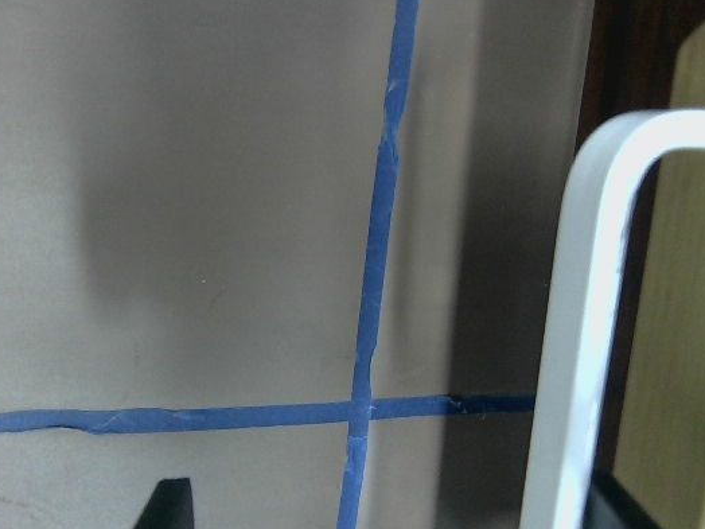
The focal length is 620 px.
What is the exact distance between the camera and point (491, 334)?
12.18 inches

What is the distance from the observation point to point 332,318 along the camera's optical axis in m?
0.28

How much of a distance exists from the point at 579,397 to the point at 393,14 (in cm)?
17.0

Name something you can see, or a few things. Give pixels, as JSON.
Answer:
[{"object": "white handle", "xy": [575, 345]}]

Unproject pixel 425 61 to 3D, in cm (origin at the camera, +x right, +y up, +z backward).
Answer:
(3.1, 8.7, -27.0)

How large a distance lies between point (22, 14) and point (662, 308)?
239 mm

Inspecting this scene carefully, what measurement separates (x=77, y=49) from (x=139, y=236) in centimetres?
7.2

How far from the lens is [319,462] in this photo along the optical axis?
0.960 feet

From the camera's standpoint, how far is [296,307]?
27.3 cm

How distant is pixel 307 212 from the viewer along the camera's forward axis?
266mm

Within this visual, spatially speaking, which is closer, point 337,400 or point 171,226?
point 171,226

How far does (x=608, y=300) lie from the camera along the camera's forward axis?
0.18 meters

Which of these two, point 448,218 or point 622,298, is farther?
point 448,218

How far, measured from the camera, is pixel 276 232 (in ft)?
0.86

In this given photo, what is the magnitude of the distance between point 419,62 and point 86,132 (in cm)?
13.9

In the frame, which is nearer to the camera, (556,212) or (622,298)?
(622,298)

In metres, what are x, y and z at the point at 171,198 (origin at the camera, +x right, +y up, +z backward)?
(-0.072, 0.026, -0.246)

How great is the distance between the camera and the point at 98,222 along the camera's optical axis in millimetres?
239
